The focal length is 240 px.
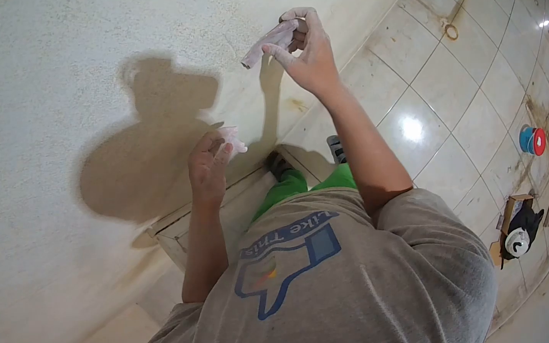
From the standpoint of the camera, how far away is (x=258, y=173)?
1.316 m

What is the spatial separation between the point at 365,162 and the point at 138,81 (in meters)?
0.333

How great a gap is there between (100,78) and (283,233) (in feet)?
1.123

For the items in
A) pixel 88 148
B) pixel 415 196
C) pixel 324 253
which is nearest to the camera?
pixel 88 148

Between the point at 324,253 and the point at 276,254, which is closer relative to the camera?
the point at 324,253

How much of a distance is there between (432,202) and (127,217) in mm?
538

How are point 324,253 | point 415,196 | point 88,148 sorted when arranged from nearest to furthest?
1. point 88,148
2. point 324,253
3. point 415,196

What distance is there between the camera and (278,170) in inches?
54.46

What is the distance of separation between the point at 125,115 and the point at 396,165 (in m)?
0.397

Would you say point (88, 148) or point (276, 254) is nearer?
point (88, 148)

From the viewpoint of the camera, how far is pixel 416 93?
1.122m

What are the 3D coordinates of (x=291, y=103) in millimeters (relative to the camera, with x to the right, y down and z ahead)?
(69, -262, 885)

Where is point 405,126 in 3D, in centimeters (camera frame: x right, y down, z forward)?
(76.1, -24.0, 119.4)

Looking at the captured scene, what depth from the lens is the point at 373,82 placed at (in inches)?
46.39

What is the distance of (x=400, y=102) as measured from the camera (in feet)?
3.858

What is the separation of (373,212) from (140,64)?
15.72 inches

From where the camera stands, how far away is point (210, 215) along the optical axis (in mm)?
355

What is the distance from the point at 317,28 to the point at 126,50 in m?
0.246

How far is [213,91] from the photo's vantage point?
1.095ft

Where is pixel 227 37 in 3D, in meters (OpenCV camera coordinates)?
(-0.054, -0.165, 0.252)

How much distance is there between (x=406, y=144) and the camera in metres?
1.218

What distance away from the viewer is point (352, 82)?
1203 mm
